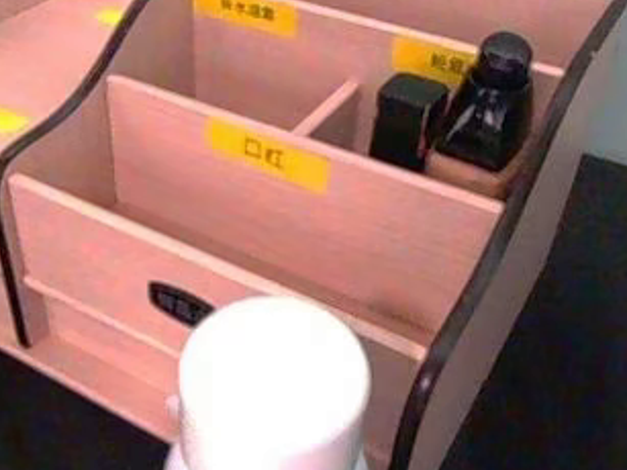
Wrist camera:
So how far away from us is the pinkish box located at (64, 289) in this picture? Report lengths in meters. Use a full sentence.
The pinkish box located at (64, 289) lies at roughly 0.295 m from the camera.

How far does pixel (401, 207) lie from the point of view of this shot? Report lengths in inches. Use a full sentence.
Pixel (401, 207) appears at a camera distance of 10.6 in.

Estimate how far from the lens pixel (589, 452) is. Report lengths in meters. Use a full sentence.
Relative to the camera, pixel (589, 452) sits at a depth of 0.314 m.

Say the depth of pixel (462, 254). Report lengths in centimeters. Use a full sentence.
From the viewpoint of this photo, pixel (462, 254) is 26.8 cm away.

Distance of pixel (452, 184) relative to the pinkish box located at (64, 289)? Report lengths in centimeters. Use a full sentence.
A string stretched from the pinkish box located at (64, 289) to pixel (452, 184) would measure 14.6 cm.

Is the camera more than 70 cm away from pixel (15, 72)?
no

